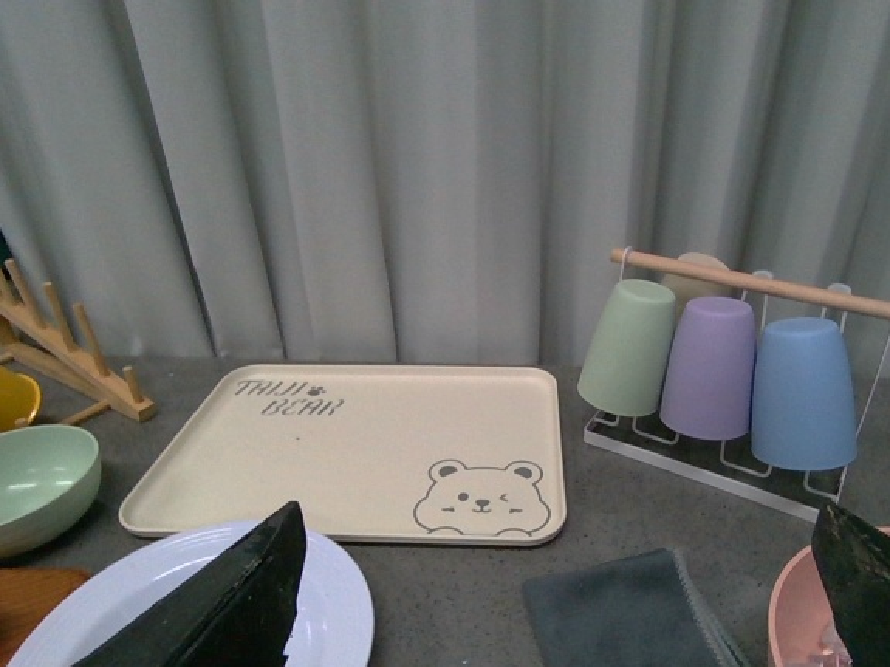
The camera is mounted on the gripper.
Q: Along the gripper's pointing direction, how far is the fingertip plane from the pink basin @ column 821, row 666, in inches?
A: 6.0 in
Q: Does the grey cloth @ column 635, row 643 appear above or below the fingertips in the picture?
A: below
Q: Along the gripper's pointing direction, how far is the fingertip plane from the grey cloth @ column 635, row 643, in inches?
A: 7.4 in
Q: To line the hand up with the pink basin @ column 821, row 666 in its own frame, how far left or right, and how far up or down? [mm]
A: 183 mm right; 257 mm down
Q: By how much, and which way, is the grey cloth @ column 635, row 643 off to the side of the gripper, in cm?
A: 8.3 cm right
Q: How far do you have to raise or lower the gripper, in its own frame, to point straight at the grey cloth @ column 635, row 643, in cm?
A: 28.5 cm down
